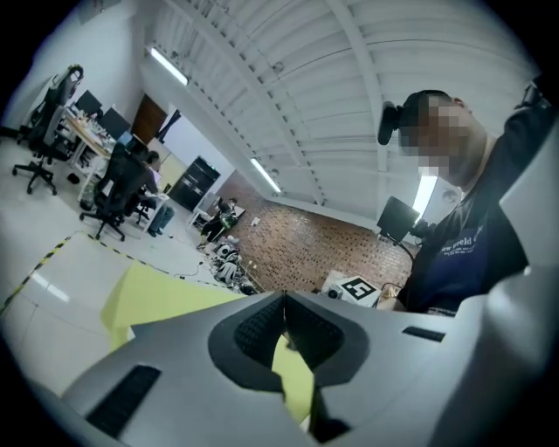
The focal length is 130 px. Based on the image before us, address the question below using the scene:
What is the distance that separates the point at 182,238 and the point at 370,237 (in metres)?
4.22

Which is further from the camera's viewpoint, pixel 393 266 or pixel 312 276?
pixel 312 276

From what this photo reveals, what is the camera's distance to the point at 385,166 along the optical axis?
1.41 m

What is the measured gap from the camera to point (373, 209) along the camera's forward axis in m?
2.47

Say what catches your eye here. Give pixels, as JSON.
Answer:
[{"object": "yellow cloth", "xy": [157, 293]}]

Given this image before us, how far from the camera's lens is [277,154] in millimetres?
2829

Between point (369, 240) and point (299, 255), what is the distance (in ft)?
5.12

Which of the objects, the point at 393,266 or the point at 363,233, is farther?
the point at 363,233

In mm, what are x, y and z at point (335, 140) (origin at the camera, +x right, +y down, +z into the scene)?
(818, -1305, 1752)

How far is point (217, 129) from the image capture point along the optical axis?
2.77 meters

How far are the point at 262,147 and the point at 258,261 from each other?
294.5 cm

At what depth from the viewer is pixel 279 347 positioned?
408 millimetres

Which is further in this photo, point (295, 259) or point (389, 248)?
point (295, 259)

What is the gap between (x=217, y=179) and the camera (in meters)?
7.60

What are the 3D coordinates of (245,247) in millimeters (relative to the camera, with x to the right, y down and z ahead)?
(-1155, 694, 4034)

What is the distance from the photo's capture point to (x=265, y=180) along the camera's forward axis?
166.38 inches

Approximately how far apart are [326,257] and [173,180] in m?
5.77

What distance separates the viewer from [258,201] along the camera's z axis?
502.6 centimetres
